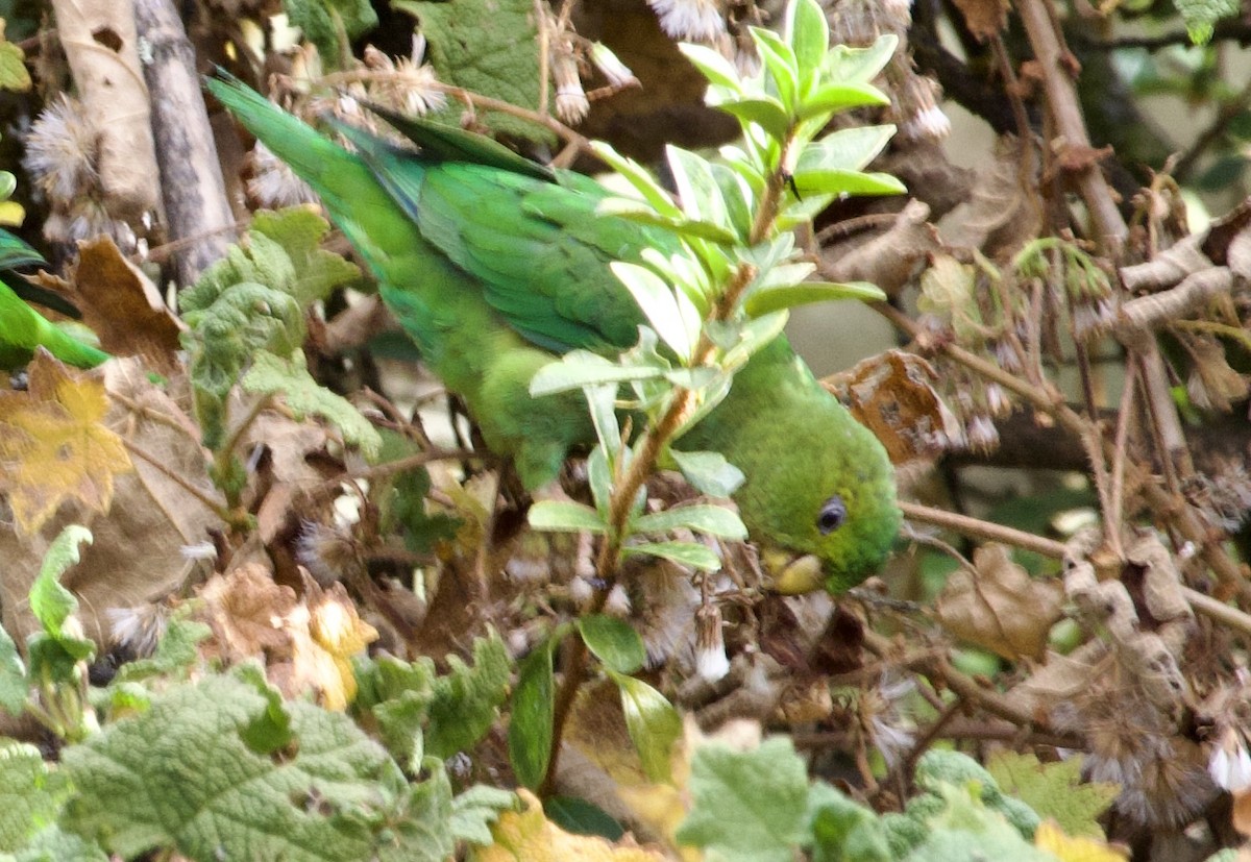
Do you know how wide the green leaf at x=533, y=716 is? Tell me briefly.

Somewhere near 8 millimeters.

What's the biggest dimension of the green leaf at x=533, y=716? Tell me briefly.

About 28 millimeters, I think.

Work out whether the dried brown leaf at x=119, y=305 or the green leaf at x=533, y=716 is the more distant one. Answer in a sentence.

The dried brown leaf is further.

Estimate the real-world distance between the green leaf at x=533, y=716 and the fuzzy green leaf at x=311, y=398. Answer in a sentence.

My estimate is 74 millimeters.

